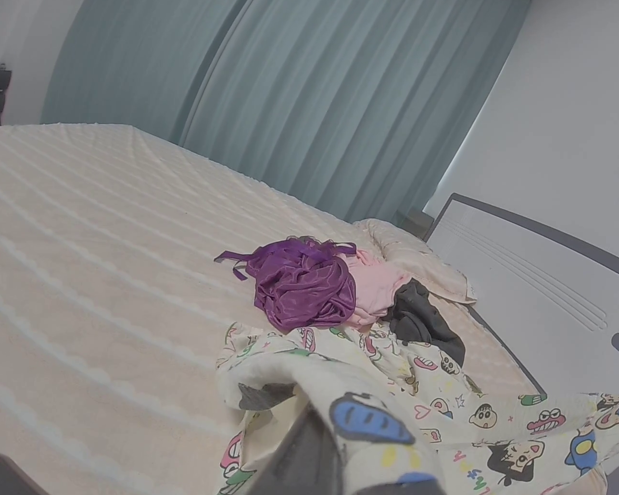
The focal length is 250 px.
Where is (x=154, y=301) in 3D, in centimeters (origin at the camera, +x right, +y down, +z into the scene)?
(-21.7, 7.1, 31.7)

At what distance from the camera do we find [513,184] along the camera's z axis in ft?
2.997

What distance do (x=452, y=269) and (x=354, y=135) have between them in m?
1.040

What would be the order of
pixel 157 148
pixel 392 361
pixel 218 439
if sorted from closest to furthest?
pixel 218 439 → pixel 392 361 → pixel 157 148

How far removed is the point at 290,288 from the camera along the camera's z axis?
40.6 cm

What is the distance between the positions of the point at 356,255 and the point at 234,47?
162.3 centimetres

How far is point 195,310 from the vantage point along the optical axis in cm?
34.0

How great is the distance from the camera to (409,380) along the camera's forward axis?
335mm

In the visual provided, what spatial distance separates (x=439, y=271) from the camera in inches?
35.58

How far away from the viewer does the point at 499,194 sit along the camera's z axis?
98.2 cm

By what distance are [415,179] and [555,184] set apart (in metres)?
1.046

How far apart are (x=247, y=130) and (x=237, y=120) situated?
0.098 metres

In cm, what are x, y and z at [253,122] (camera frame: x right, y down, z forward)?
(-37.2, -79.3, 150.7)

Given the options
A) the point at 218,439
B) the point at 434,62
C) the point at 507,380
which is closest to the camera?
the point at 218,439

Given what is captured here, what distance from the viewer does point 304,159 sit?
1.577 meters

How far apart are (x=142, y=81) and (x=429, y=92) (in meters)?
1.963

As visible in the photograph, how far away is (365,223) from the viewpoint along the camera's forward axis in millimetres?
1397

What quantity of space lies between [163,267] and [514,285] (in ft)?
3.381

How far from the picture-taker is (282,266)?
439mm

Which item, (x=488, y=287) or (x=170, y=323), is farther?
(x=488, y=287)

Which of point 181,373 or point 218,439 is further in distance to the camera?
point 181,373

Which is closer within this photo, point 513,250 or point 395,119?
point 513,250

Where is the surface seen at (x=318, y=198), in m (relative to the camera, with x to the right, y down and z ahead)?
(0.057, -0.326, 1.656)
